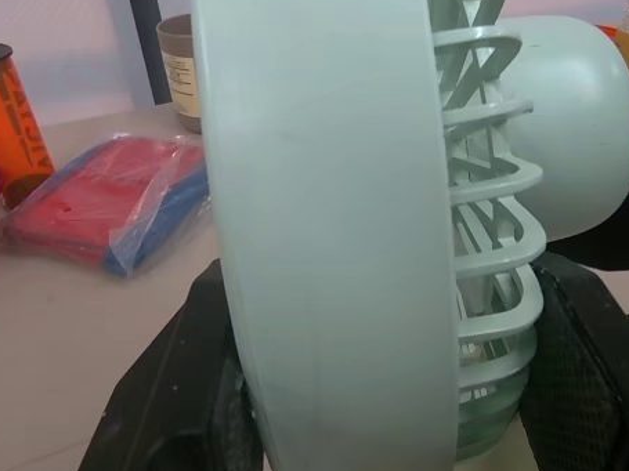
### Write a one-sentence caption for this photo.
A pale green fan-like appliance fills the view between two dark gripper fingers, with a few items on the table behind it.

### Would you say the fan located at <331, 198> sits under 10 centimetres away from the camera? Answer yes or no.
yes

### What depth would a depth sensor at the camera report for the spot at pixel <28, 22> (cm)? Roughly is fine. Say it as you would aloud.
sixty centimetres

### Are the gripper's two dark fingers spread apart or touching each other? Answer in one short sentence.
The gripper is open, with its fingers spread apart on either side of an object.

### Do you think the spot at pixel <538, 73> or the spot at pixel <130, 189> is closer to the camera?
the spot at pixel <538, 73>

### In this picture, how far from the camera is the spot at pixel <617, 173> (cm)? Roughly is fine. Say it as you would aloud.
ten centimetres

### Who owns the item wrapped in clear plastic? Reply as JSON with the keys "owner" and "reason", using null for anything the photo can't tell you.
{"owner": null, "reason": "The photo doesn't show who owns it."}

